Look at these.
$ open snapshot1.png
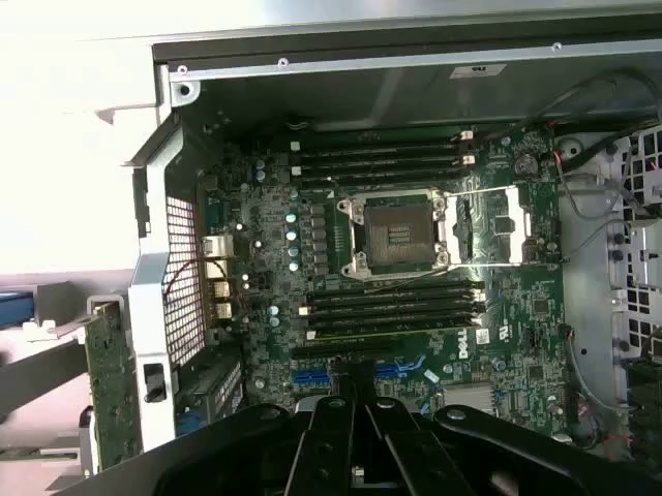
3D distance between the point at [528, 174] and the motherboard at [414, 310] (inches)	6.1
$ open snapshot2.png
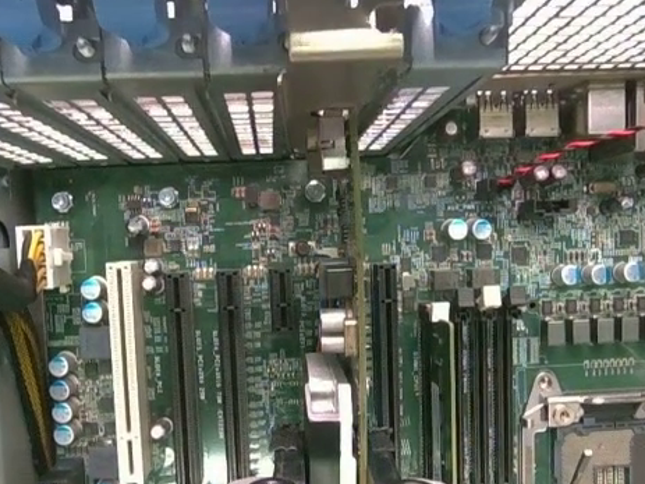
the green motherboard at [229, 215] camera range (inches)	8.6
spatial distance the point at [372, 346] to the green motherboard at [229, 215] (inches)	3.1
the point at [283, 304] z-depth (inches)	8.3
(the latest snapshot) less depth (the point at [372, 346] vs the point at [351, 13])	point at [351, 13]
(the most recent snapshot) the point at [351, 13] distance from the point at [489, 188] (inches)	4.9
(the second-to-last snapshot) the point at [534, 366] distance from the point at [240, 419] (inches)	13.3
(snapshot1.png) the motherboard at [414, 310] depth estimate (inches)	13.9
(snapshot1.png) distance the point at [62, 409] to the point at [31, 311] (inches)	4.1
